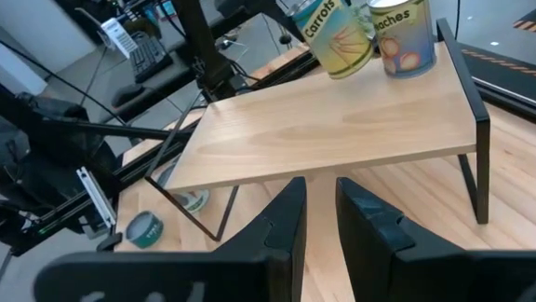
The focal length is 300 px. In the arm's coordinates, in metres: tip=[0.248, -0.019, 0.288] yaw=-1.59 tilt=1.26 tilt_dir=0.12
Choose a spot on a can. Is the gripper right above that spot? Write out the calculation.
Can: pixel (397, 3)
Where the gripper would land: below the image
Offset right in the image: about 0.084 m
Offset up in the image: about 0.271 m
Image right, in the arm's axes = (cos(yaw), sin(yaw)) = (cos(-1.59), sin(-1.59)) = (-0.019, -1.000)
Image up, in the arm's axes = (-sin(yaw), cos(yaw)) = (1.000, -0.019)
Move = offset right * image right + offset up * image up = 0.084 * (-0.019, -1.000) + 0.271 * (1.000, -0.019) = (0.269, -0.089) m
Goal = tip + move = (0.248, -0.019) + (0.269, -0.089) = (0.517, -0.108) m
Distance to move = sqrt(0.269^2 + (-0.089)^2) = 0.283 m
Lined up (within 0.02 m)? 0.283 >= 0.02, so no
